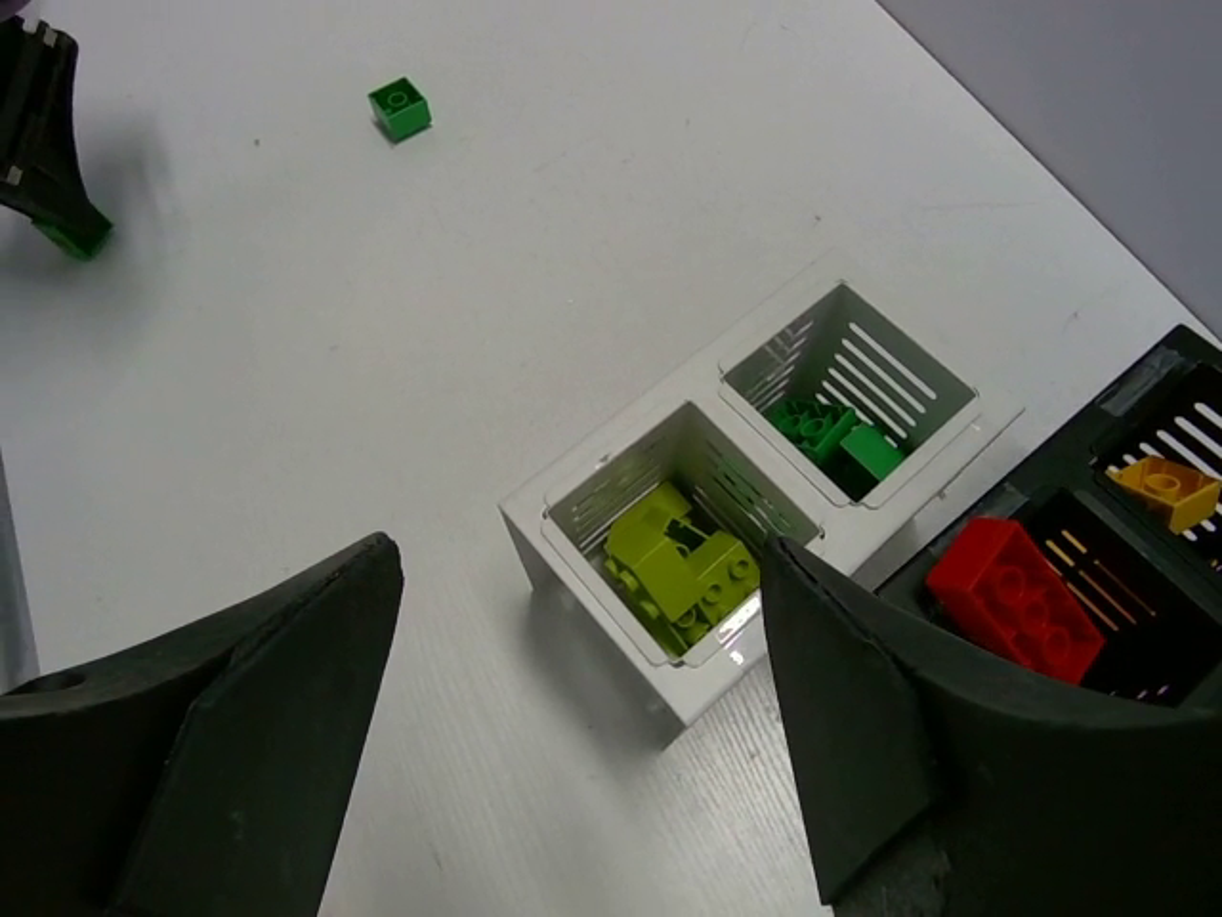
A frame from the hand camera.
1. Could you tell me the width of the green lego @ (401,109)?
0.037 meters
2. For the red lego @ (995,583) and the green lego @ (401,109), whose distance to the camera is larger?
The green lego
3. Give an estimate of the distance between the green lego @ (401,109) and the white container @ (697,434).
0.370 meters
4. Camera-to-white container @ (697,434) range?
0.318 meters
